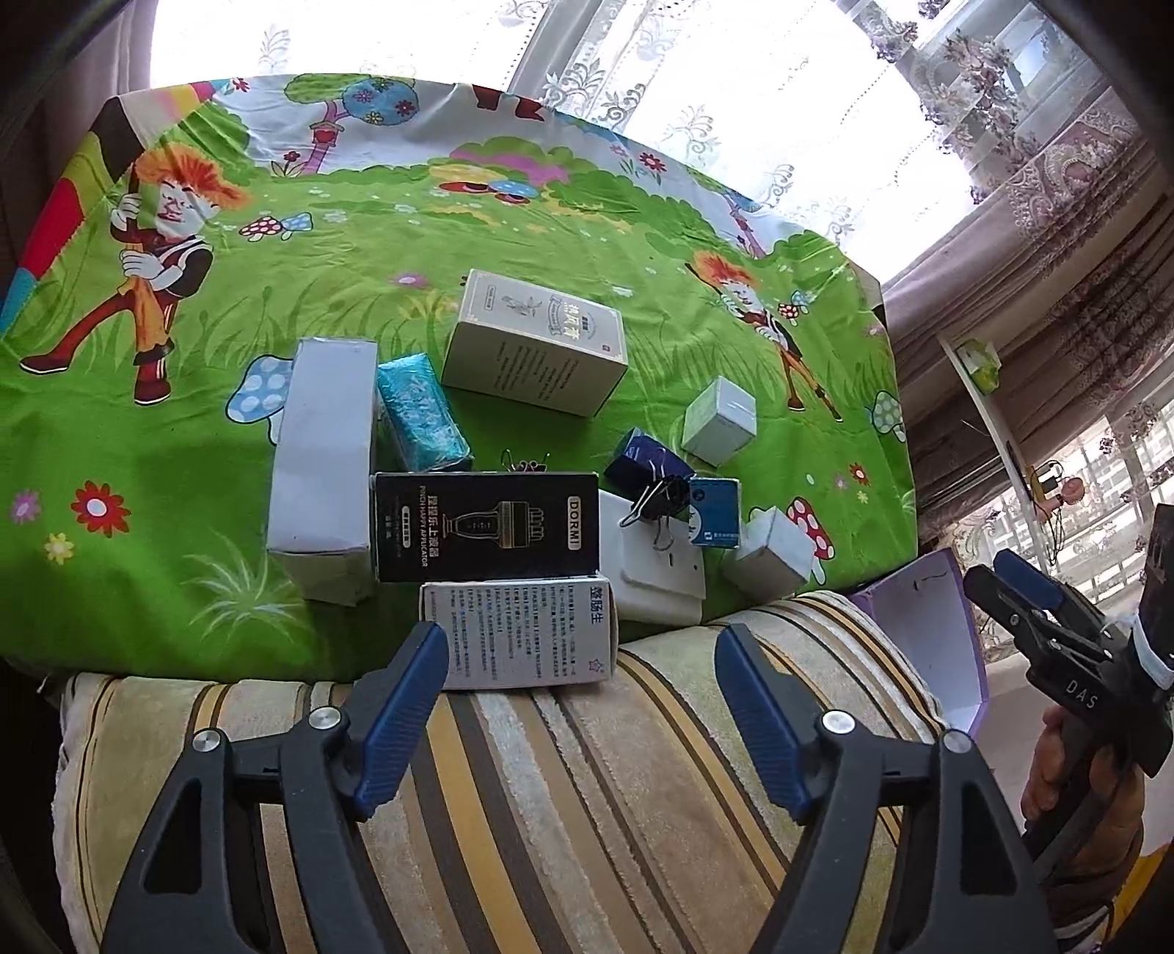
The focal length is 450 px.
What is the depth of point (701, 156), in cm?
55.9
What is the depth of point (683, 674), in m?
0.179
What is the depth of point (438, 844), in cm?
9.8
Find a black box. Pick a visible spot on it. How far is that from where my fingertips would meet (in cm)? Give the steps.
Where the fingertips would meet: pixel (577, 625), depth ~ 13.1 cm
Black box: pixel (485, 525), depth ~ 15.7 cm
Forward = object depth - fingertip depth = 15.7 - 13.1 = 2.6 cm
Right of the fingertips ~ -3.3 cm
Down from the fingertips ~ -2.8 cm
Total distance = sqrt(forward**2 + right**2 + down**2) = sqrt(2.6**2 + (-3.3)**2 + (-2.8)**2) = 5.0 cm
